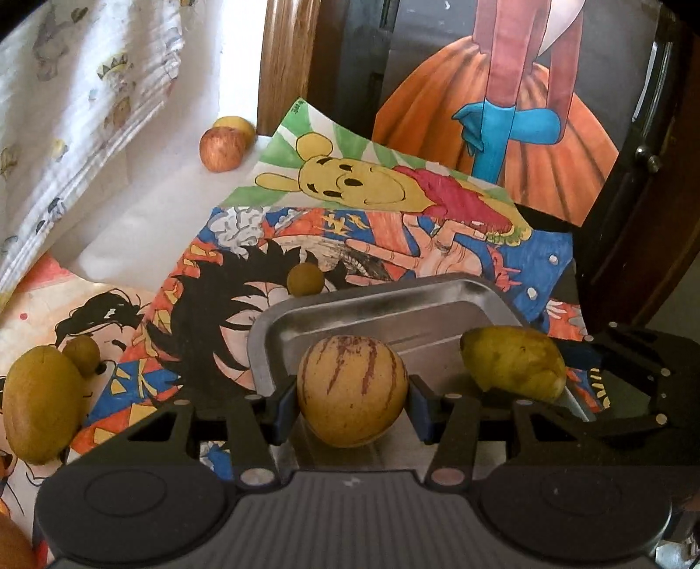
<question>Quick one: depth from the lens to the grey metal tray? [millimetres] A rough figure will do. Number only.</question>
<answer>237</answer>
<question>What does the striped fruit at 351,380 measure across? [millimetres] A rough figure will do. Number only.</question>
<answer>45</answer>
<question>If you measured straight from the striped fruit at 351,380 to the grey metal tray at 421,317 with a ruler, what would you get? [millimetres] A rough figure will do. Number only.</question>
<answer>125</answer>
